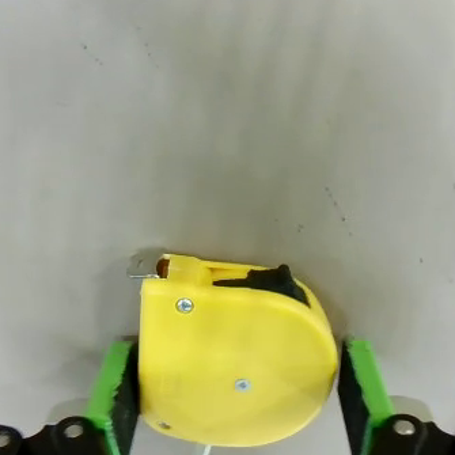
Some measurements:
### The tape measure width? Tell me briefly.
Something like 5.2 cm.

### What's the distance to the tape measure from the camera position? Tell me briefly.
12.3 cm.

